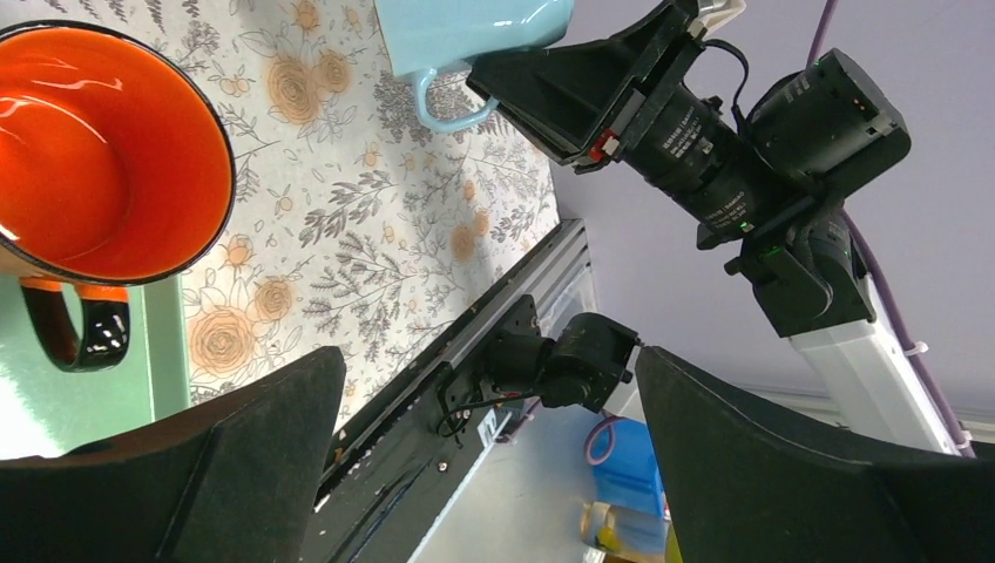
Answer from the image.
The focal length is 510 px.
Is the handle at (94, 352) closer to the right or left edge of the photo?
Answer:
left
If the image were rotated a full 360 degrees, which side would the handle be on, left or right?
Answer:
left
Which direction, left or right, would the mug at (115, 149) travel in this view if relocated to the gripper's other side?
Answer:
right
